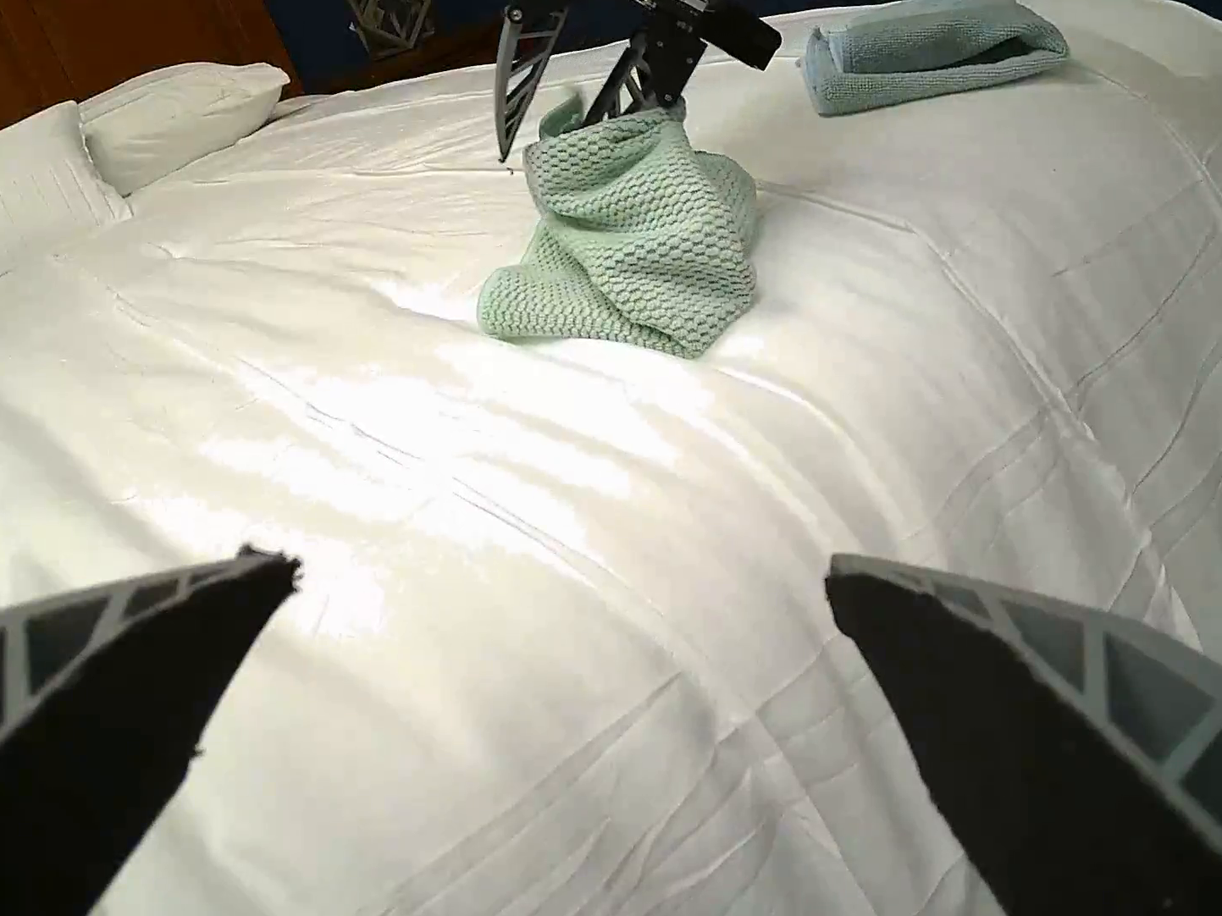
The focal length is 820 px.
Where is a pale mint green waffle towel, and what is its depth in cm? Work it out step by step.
Position in the image: (647, 223)
Edges: (610, 340), (645, 111)
Apparent size = √((645 - 610)² + (340 - 111)²) = 232 px
True size ≈ 10.0 cm
Distance = focal length · true size / apparent size = 820 · 10.0 / 232 = 35.3 cm
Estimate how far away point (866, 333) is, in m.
0.313
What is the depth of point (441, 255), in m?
0.479
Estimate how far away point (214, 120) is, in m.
1.374
